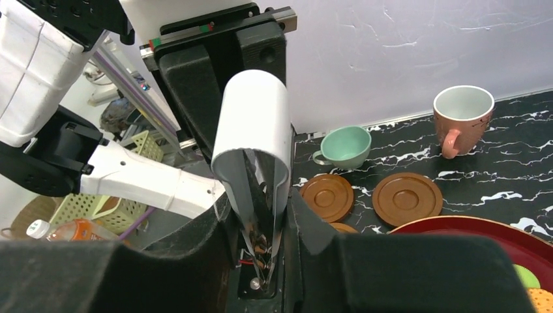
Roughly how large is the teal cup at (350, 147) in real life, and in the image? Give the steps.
Actual span ≈ 9.4 cm
Edges: (322, 142), (369, 151)
Span in pixels = √((369 − 322)² + (151 − 142)²) = 48 px
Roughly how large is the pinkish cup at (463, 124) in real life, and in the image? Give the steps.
Actual span ≈ 11.6 cm
Edges: (463, 85), (463, 154)
Span in pixels = 154 − 85 = 69 px
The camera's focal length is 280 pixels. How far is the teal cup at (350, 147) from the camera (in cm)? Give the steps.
Depth = focal length × actual span / span in pixels = 280 × 9.4 / 48 = 54.8 cm
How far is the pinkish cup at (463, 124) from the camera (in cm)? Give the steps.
Depth = focal length × actual span / span in pixels = 280 × 11.6 / 69 = 47.1 cm
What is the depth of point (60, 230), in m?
0.52
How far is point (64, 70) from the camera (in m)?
0.24
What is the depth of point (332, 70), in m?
0.58
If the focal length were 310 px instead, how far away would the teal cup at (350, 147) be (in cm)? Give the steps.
Depth = focal length × actual span / span in pixels = 310 × 9.4 / 48 = 60.7 cm
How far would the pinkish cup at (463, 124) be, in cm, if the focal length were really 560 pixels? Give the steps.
Depth = focal length × actual span / span in pixels = 560 × 11.6 / 69 = 94.1 cm
